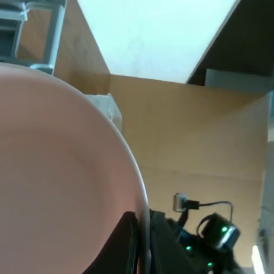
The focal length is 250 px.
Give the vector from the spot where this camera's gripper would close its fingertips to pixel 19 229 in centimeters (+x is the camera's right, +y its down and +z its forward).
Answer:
(-6.4, 1.6, 3.9)

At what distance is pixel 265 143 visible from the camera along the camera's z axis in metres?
1.10

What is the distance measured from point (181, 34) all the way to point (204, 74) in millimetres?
439

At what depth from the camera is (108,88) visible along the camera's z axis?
1.14 m

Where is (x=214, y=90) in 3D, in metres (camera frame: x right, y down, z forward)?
(0.352, -0.213, 1.121)

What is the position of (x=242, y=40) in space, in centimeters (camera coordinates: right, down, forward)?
(35.5, -32.7, 82.4)

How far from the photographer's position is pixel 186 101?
44.20 inches

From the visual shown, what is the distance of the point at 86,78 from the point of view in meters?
0.75

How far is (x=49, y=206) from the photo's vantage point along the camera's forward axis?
13.5 centimetres

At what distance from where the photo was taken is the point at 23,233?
5.27 inches

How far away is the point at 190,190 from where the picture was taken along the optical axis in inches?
43.19

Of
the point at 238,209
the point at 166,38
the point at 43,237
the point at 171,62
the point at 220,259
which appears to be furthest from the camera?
the point at 238,209

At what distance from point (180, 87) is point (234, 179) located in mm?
478

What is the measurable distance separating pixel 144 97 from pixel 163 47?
0.37m

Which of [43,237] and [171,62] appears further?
[171,62]

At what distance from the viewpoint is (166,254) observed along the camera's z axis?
63 millimetres

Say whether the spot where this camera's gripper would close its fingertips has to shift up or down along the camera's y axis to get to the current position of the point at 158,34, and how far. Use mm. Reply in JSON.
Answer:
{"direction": "up", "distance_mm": 327}

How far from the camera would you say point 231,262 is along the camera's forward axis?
1.774 feet

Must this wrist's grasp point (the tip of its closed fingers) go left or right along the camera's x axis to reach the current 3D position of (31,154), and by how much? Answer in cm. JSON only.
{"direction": "left", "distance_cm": 5.8}

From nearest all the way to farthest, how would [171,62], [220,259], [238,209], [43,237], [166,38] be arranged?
[43,237]
[220,259]
[166,38]
[171,62]
[238,209]

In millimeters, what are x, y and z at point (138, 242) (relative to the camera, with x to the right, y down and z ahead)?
(0, 29, 69)

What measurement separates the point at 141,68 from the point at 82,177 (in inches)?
36.48

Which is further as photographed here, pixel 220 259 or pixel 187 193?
pixel 187 193

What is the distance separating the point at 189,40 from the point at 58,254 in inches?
27.72

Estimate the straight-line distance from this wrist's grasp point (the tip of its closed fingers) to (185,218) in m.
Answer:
0.48

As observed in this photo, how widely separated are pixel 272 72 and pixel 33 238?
3.845 feet
